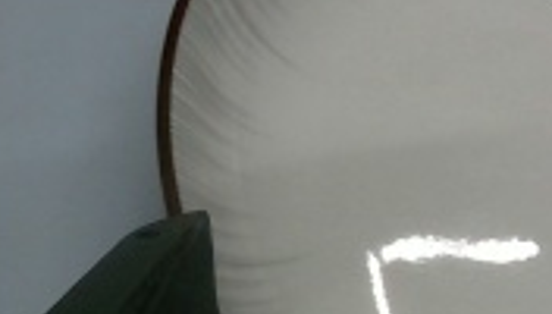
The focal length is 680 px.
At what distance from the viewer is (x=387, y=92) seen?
0.174 m

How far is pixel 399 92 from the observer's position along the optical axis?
17.5cm

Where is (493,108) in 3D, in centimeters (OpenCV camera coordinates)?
(5.9, -1.3, 17.8)

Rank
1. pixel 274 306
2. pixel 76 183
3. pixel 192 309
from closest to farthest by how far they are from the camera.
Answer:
pixel 192 309 < pixel 274 306 < pixel 76 183

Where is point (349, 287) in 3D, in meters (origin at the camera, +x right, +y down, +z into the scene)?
(0.017, 0.029, 0.149)

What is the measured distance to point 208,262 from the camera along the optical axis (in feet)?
0.304

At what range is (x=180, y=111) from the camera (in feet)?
0.421

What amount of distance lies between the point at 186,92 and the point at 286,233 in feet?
0.122

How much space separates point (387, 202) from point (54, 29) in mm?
87

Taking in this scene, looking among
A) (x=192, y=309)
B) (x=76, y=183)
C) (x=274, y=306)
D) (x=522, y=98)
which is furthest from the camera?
(x=522, y=98)

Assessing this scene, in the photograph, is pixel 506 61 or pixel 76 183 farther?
pixel 506 61

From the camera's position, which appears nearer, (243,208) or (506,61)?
(243,208)

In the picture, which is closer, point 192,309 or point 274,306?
point 192,309

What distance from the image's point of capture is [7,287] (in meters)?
0.143

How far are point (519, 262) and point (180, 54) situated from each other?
92 millimetres

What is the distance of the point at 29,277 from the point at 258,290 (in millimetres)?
47

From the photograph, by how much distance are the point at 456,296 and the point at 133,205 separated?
76mm

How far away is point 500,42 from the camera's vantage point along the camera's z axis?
0.609ft

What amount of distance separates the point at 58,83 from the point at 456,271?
10.1 centimetres

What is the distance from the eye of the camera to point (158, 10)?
0.176 metres

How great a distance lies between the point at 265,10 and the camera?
15.6 centimetres

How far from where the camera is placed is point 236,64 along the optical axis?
0.489 ft

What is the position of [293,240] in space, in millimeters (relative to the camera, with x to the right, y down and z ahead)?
(4, 18, 147)
